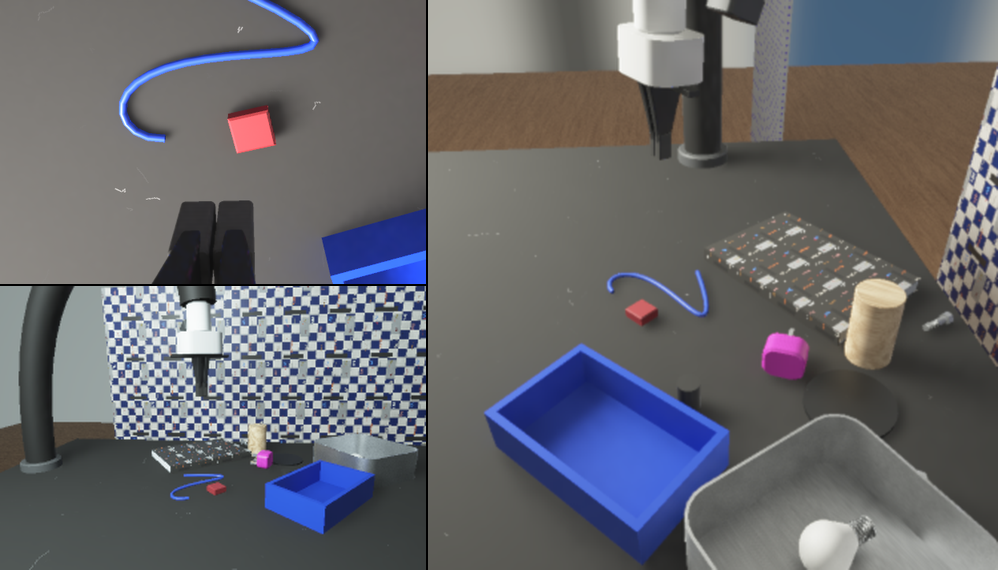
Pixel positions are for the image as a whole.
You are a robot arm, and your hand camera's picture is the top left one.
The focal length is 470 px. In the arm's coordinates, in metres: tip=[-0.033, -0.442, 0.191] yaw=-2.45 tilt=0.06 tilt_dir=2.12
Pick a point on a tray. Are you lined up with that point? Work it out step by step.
Tray: pixel (425, 243)
Going straight down, the gripper lands at: (235, 65)
Error right in the picture ≈ 0.125 m
Error up in the picture ≈ -0.114 m
Picture right, in the arm's axes = (cos(yaw), sin(yaw)) = (cos(-2.45), sin(-2.45)) = (-0.770, -0.638)
Picture up, in the arm's axes = (-sin(yaw), cos(yaw)) = (0.638, -0.770)
Move = error right · picture right + error up · picture up = 0.125 · (-0.770, -0.638) + (-0.114) · (0.638, -0.770) = (-0.169, 0.008) m
Target = tip + move = (-0.033, -0.442) + (-0.169, 0.008) = (-0.202, -0.434) m
Distance to move = √((-0.169)² + 0.008²) = 0.169 m
Lined up (within 0.02 m)? 0.169 ≥ 0.02, so no
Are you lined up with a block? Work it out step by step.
Block: pixel (251, 128)
Going straight down, the gripper lands at: (235, 65)
Error right in the picture ≈ 0.010 m
Error up in the picture ≈ -0.040 m
Picture right, in the arm's axes = (cos(yaw), sin(yaw)) = (cos(-2.45), sin(-2.45)) = (-0.770, -0.638)
Picture up, in the arm's axes = (-sin(yaw), cos(yaw)) = (0.638, -0.770)
Move = error right · picture right + error up · picture up = 0.010 · (-0.770, -0.638) + (-0.040) · (0.638, -0.770) = (-0.033, 0.024) m
Target = tip + move = (-0.033, -0.442) + (-0.033, 0.024) = (-0.066, -0.418) m
Distance to move = √((-0.033)² + 0.024²) = 0.041 m
Lined up (within 0.02 m)? 0.041 ≥ 0.02, so no
